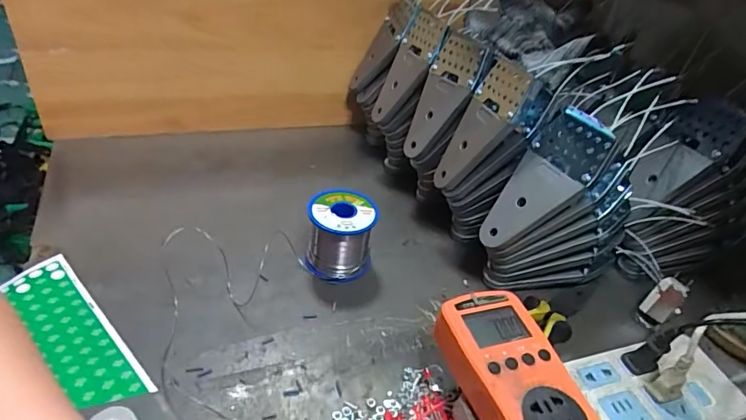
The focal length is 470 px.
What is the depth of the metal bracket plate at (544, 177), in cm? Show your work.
Opposite edges: (598, 121), (485, 246)
Real size ≈ 15.1 cm
Size in the image = sqrt((598 - 485)^2 + (246 - 121)^2) = 169 px
Distance = focal length * real size / size in the image = 470 * 15.1 / 169 = 42.0 cm
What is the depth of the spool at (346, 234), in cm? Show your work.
Opposite edges: (341, 188), (341, 281)
Real size ≈ 9.0 cm
Size in the image = 281 - 188 = 93 px
Distance = focal length * real size / size in the image = 470 * 9.0 / 93 = 45.5 cm
